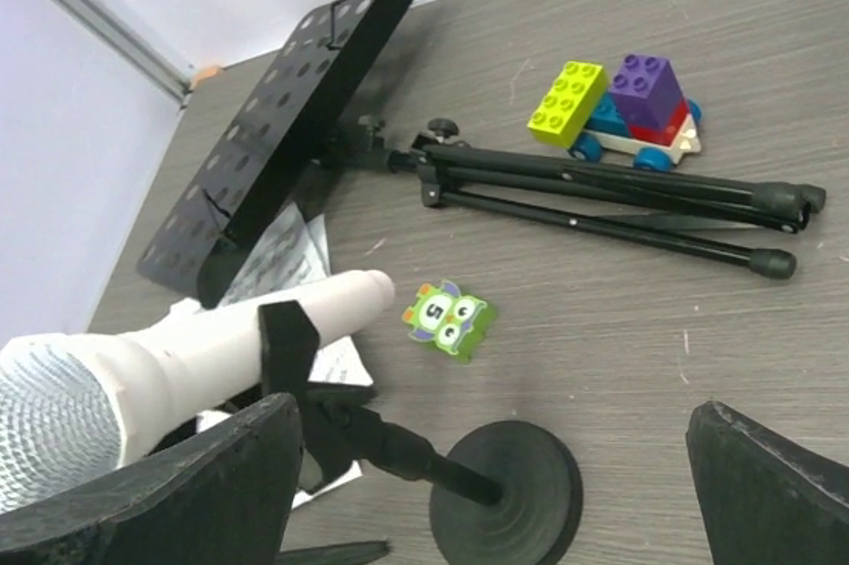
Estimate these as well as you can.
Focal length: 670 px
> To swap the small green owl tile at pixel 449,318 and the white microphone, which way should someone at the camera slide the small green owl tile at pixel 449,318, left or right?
left
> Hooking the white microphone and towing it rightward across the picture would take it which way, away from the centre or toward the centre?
toward the centre
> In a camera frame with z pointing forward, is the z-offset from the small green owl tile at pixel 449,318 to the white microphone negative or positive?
negative
